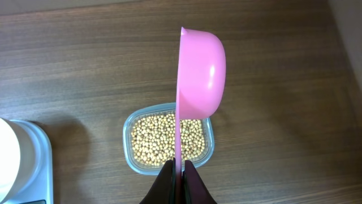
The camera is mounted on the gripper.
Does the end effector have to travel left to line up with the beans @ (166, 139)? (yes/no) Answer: Yes
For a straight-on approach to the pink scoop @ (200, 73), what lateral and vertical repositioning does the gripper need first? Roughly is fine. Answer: Right 13 millimetres and up 41 millimetres
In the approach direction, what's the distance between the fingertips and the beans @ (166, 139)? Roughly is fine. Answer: 214 millimetres
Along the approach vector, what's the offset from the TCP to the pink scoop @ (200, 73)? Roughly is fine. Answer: 34 millimetres
